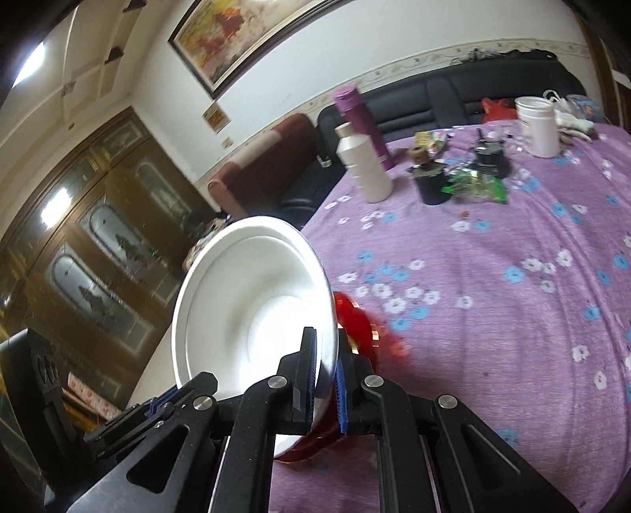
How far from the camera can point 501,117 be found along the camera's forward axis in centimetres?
64.4

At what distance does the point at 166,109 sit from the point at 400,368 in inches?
133.03

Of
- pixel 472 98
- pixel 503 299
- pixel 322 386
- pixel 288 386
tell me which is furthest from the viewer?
pixel 472 98

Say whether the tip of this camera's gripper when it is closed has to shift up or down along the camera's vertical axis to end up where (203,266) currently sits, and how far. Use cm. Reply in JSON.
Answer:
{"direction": "up", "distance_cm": 4.0}

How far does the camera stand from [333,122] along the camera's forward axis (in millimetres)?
1413

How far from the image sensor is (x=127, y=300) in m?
2.220

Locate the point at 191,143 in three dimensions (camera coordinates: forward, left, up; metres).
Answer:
(2.400, 1.612, 1.590)

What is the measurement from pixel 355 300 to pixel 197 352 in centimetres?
20.1

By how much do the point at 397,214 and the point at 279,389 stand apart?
37.7 cm

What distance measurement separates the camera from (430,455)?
5.7cm

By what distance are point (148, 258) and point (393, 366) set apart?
318.5 cm

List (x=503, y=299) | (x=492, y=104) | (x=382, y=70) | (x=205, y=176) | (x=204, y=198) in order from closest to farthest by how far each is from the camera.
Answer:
(x=503, y=299) < (x=492, y=104) < (x=382, y=70) < (x=205, y=176) < (x=204, y=198)

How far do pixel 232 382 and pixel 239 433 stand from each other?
12.8 centimetres

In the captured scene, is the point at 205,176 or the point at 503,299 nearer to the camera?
the point at 503,299

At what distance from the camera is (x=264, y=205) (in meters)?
1.406

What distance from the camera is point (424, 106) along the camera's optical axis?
1063 mm

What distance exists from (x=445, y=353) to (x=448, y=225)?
0.623 feet

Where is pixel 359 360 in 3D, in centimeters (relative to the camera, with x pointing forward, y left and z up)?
(9.3, -1.5, -3.6)

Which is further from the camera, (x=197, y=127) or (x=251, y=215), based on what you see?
(x=197, y=127)

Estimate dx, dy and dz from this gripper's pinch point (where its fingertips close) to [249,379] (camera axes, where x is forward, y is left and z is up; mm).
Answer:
(37, 56, -45)

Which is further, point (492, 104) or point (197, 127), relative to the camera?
point (197, 127)

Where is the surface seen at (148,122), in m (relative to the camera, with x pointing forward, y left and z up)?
(2.224, 2.385, 2.057)

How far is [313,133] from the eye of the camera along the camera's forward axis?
1.674 m

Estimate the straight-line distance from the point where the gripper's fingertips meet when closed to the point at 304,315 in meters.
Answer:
0.034

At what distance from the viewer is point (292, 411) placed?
0.070m

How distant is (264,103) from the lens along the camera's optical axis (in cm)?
170.6

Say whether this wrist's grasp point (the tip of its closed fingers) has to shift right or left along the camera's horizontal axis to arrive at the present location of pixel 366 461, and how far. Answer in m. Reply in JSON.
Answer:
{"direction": "right", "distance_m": 0.039}
